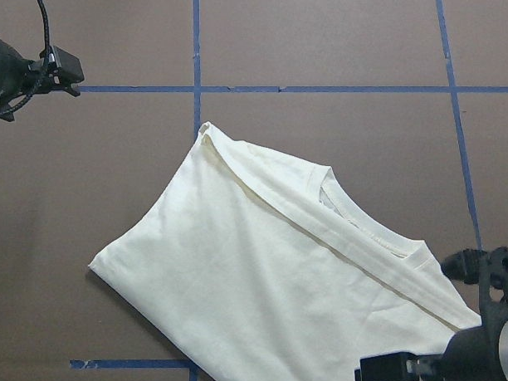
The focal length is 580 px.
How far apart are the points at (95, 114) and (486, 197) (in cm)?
59.0
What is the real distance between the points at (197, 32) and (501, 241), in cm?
54.8
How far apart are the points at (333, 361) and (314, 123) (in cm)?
34.4
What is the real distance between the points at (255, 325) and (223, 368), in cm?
6.8
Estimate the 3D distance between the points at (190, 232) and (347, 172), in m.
0.251
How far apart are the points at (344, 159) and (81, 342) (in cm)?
44.9
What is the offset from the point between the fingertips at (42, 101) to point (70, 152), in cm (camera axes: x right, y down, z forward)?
0.3, 6.2, 13.1
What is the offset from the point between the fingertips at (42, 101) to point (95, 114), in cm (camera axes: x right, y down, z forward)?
3.4, 0.5, 16.0
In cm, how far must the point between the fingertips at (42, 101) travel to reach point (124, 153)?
16.8
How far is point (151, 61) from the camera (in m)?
0.913
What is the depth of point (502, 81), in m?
0.905
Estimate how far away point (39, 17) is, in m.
0.941
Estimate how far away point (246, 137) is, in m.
0.870
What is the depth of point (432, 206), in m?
0.835
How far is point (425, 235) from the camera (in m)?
0.820
